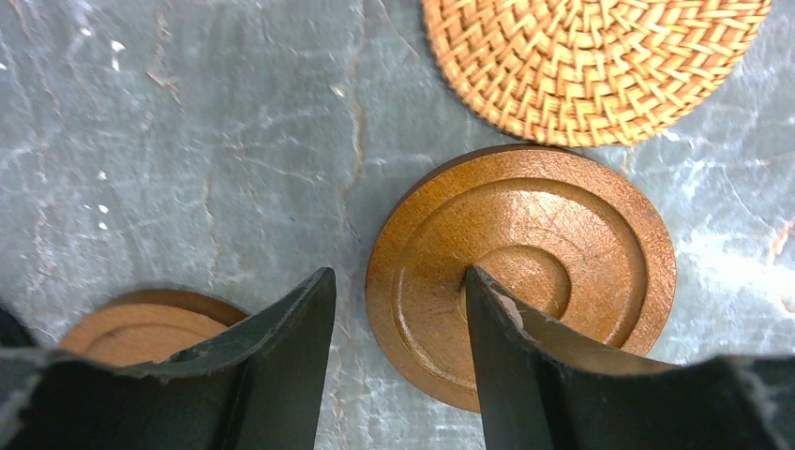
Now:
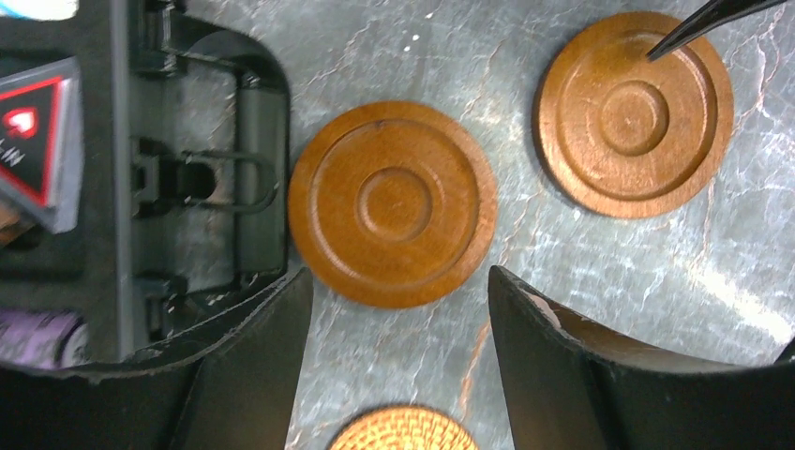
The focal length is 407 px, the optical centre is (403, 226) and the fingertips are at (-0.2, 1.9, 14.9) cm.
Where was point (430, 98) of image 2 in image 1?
[163, 274]
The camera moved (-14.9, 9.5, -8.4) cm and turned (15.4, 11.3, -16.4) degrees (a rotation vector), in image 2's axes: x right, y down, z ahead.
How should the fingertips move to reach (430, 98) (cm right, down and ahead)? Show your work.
Same point in image 1: (163, 274)
Lens distortion: small
Without the rotation = (163, 274) rotated by (-15.4, -11.3, 16.4) degrees = (0, 307)
Disparity in x = 0 − 430 = -430 px
Pixels from centre = 0 − 403 = -403 px
Depth = (focal length × move right − pixels from centre × move ahead) / disparity = (407 × (-14.9) − (-403) × (-8.4)) / (-430) = (-6064.3 − 3385.2) / (-430) = -9449.5 / (-430) = 22.0 cm
Right of the camera = (x − centre x) × depth / focal length = (430 − 403) × 22.0 / 407 = 1.5 cm
Down from the camera = (y − centre y) × depth / focal length = (98 − 226) × 22.0 / 407 = -6.9 cm
Offset = (right, down, depth) − fingertips = (1.5, -6.9, 22.0) − (-0.2, 1.9, 14.9) = (1.7, -8.8, 7.1) cm
Is that point where the fingertips would close? no
